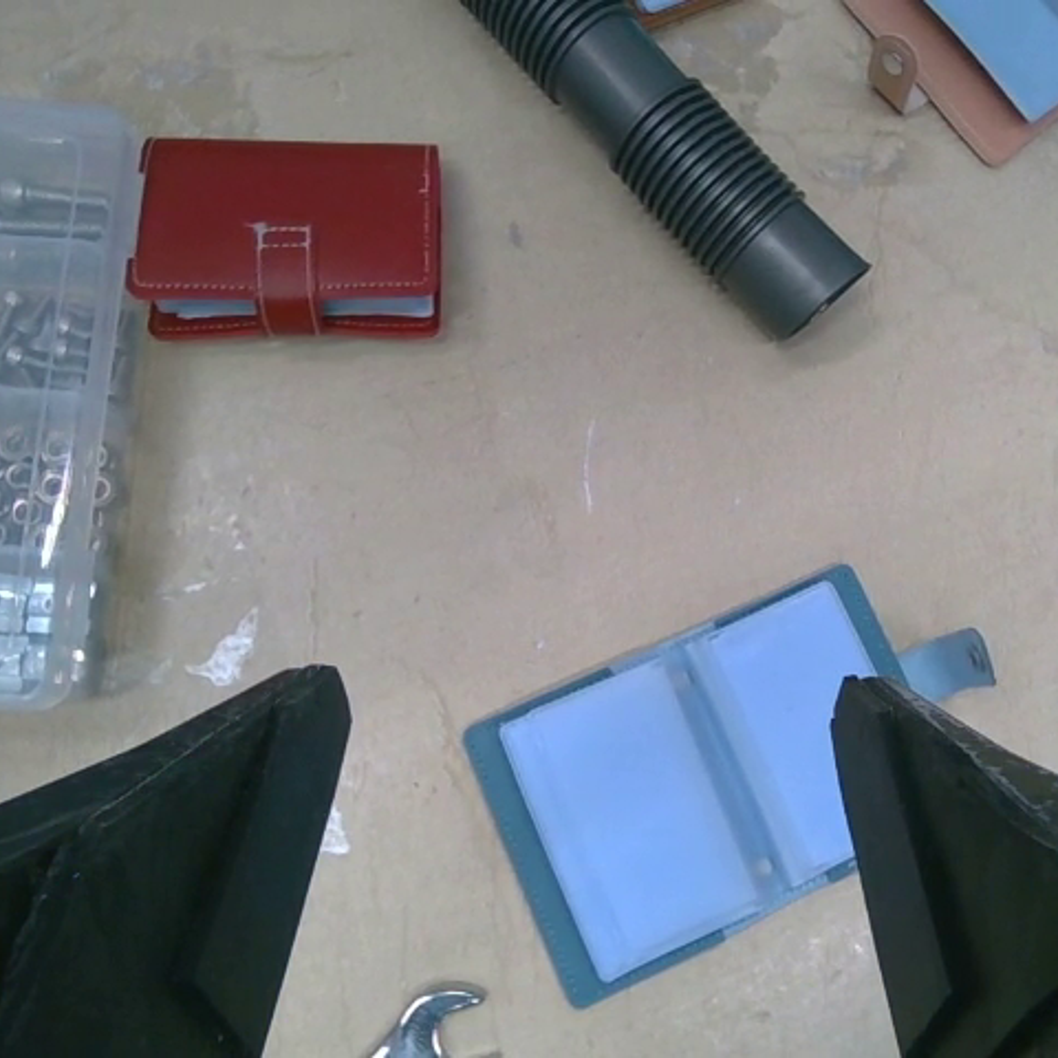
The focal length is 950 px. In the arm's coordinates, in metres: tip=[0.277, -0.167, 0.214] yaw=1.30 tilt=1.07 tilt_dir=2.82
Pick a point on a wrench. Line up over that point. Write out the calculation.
Wrench: at (439, 1003)
Where the gripper would land: (553, 727)
Error right in the picture ≈ -0.036 m
Error up in the picture ≈ -0.092 m
Picture right, in the arm's axes = (cos(yaw), sin(yaw)) = (cos(1.30), sin(1.30)) = (0.267, 0.964)
Picture up, in the arm's axes = (-sin(yaw), cos(yaw)) = (-0.964, 0.267)
Move = error right × picture right + error up × picture up = -0.036 × (0.267, 0.964) + (-0.092) × (-0.964, 0.267) = (0.079, -0.059) m
Target = tip + move = (0.277, -0.167) + (0.079, -0.059) = (0.356, -0.226) m
Distance to move = √(0.079² + (-0.059)²) = 0.099 m
Lined up before the move (within 0.02 m)? 0.099 ≥ 0.02, so no
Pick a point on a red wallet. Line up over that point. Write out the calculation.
Red wallet: at (289, 230)
Where the gripper would land: (553, 727)
Error right in the picture ≈ -0.098 m
Error up in the picture ≈ 0.168 m
Picture right, in the arm's axes = (cos(yaw), sin(yaw)) = (cos(1.30), sin(1.30)) = (0.267, 0.964)
Picture up, in the arm's axes = (-sin(yaw), cos(yaw)) = (-0.964, 0.267)
Move = error right × picture right + error up × picture up = -0.098 × (0.267, 0.964) + 0.168 × (-0.964, 0.267) = (-0.188, -0.050) m
Target = tip + move = (0.277, -0.167) + (-0.188, -0.050) = (0.089, -0.217) m
Distance to move = √((-0.188)² + (-0.050)²) = 0.195 m
Lined up before the move (within 0.02 m)? 0.195 ≥ 0.02, so no
